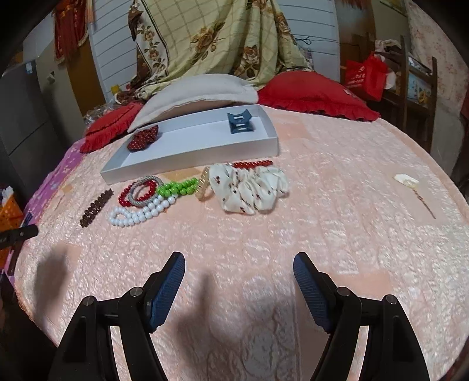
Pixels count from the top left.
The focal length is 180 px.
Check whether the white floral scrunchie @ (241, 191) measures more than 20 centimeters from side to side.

no

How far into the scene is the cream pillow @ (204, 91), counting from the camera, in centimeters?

about 43.0 centimeters

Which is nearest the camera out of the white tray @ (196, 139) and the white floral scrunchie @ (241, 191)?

the white floral scrunchie

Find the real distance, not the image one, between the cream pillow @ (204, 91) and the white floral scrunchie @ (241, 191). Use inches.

about 16.0 inches

